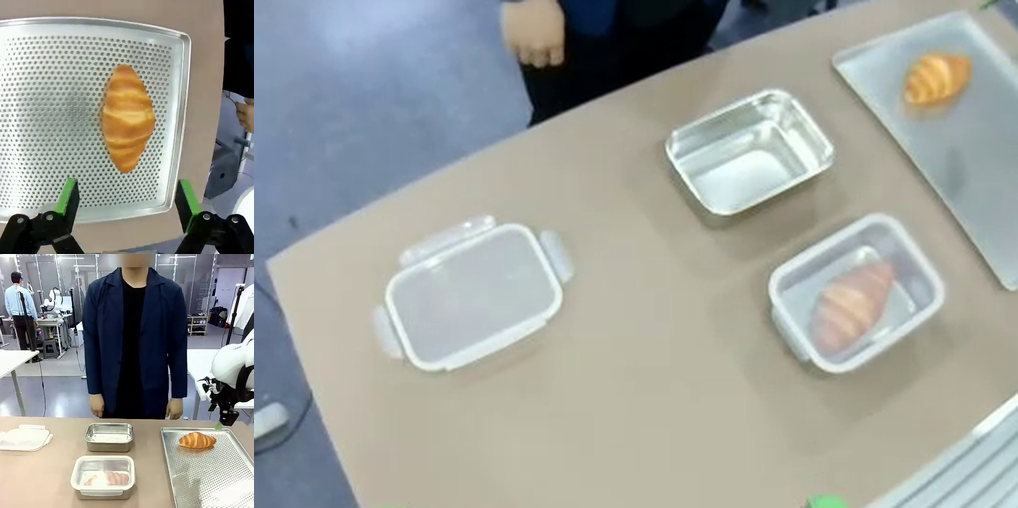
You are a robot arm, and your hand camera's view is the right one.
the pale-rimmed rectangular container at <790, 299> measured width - 141 mm.
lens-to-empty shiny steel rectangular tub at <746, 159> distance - 837 mm.
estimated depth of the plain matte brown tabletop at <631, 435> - 722 mm.
